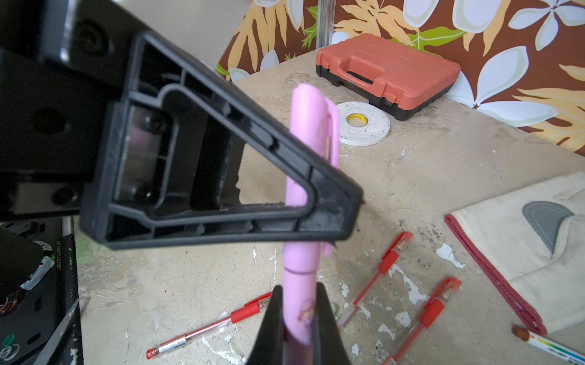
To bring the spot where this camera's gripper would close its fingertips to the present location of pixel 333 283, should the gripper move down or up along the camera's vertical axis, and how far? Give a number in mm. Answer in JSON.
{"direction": "down", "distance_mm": 60}

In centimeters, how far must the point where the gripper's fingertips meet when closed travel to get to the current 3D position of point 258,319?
15.5

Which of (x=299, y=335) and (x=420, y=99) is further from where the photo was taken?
(x=420, y=99)

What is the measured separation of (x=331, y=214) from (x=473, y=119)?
505 millimetres

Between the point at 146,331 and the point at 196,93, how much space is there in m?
0.263

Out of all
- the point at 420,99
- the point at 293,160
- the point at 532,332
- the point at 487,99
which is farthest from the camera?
the point at 487,99

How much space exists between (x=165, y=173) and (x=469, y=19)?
0.589 metres

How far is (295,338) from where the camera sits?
0.223ft

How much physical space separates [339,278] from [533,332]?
184 mm

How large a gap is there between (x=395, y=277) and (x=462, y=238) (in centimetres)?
10.2

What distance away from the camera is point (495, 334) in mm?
202

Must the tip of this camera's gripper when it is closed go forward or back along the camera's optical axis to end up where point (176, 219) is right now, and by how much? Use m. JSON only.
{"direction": "back", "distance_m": 0.031}

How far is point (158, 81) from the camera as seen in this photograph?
0.064 m

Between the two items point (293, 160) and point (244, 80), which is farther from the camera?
point (244, 80)

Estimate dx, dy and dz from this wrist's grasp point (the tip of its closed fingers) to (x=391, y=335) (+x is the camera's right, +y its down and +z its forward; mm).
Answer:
(100, 94, 111)

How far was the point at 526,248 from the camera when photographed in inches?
9.47

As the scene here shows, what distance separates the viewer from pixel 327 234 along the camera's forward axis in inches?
2.36

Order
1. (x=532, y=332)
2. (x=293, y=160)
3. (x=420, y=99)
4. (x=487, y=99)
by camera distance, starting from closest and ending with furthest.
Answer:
(x=293, y=160), (x=532, y=332), (x=420, y=99), (x=487, y=99)

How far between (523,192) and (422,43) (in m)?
0.372

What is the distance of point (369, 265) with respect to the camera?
0.806 ft

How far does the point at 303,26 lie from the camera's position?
0.623m

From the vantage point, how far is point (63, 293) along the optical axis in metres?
0.238

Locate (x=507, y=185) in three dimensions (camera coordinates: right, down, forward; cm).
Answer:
(32.3, 0.6, 30.8)

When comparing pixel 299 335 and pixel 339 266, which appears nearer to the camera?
pixel 299 335

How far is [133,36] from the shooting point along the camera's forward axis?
2.38 inches

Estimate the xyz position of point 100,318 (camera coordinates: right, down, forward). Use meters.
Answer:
(-0.209, 0.141, 0.224)

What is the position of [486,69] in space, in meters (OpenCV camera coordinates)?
(0.391, -0.211, 0.414)
